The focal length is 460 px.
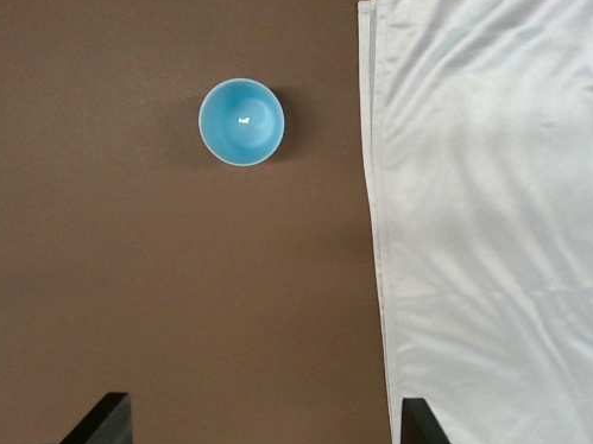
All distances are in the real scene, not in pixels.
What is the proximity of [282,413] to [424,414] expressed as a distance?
0.480 metres

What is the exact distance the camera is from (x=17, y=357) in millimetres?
555

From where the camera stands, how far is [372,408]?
57.0 cm

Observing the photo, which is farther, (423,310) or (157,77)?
(423,310)

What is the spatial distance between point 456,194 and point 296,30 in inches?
9.68

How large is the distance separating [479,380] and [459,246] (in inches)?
7.01

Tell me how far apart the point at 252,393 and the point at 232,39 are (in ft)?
1.348

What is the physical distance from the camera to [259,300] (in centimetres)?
54.0

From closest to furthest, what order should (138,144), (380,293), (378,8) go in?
(378,8) < (138,144) < (380,293)

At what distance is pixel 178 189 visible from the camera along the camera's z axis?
20.24 inches

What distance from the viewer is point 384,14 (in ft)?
1.554

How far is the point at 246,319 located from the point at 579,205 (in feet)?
1.320

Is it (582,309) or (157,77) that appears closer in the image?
(157,77)

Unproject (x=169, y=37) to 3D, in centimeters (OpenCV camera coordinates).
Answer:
(-13.1, -19.0, 48.2)

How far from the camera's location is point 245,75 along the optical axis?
0.490 metres

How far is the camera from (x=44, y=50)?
1.588 feet

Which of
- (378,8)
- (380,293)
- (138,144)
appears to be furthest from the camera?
(380,293)

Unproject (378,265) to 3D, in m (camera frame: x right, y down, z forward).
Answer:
(0.095, 0.050, 0.531)

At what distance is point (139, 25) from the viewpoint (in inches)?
18.89

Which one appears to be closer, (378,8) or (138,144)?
(378,8)

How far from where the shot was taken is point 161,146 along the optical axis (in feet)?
1.656

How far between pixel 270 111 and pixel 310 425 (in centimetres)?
38.9

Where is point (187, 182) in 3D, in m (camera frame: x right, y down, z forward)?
(-0.121, -0.044, 0.513)
